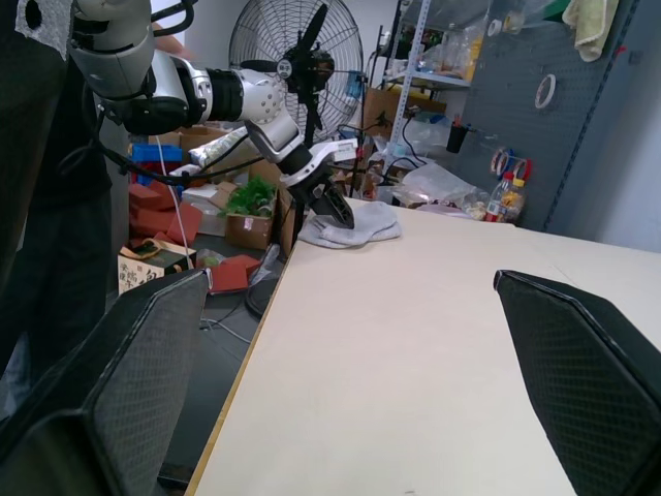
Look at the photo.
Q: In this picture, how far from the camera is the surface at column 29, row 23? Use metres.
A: 0.159 metres
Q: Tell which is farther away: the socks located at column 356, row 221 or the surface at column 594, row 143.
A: The surface at column 594, row 143
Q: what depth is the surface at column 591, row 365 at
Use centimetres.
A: 6.7 centimetres
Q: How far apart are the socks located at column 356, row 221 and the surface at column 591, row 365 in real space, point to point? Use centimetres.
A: 53.3 centimetres
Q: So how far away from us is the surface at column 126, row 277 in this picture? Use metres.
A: 1.367 metres
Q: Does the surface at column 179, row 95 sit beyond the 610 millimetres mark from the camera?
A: No
